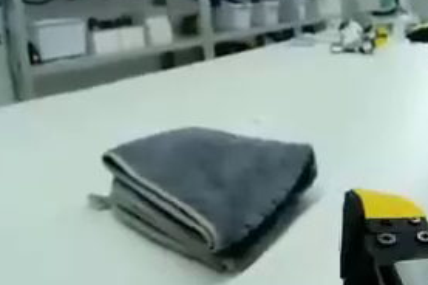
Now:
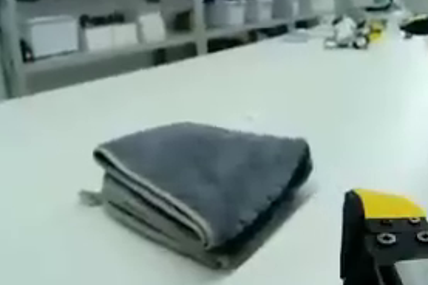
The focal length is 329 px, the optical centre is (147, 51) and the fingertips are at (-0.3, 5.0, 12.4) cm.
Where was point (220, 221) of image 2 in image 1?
[226, 225]
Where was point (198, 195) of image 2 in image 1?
[205, 200]
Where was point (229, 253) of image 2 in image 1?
[234, 256]
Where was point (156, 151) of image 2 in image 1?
[164, 155]
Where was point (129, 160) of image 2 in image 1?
[137, 164]
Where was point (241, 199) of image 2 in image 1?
[247, 203]
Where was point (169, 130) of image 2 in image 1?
[176, 135]
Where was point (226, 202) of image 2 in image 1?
[232, 206]
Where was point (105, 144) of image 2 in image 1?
[114, 149]
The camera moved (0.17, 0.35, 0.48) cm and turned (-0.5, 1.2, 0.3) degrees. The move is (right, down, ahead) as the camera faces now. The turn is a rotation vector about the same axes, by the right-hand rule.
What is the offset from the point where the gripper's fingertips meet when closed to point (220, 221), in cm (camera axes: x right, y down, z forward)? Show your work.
Same point in image 1: (226, 225)
Lens distortion: too large to triangulate
Depth by eye: about 22.3 cm
Right of the camera: about 5.6 cm
Down from the camera: about 13.0 cm
Offset = (right, down, depth) - fingertips = (5.6, 13.0, 22.3) - (-0.3, 5.0, 12.4) = (5.9, 8.0, 9.9) cm
Is that point where the fingertips would close? no
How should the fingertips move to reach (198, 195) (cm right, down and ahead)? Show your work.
Same point in image 1: (205, 200)
Lens distortion: too large to triangulate
Depth by eye: about 25.4 cm
Right of the camera: about 4.3 cm
Down from the camera: about 12.1 cm
Offset = (right, down, depth) - fingertips = (4.3, 12.1, 25.4) - (-0.3, 5.0, 12.4) = (4.6, 7.1, 13.0) cm
Is that point where the fingertips would close? no
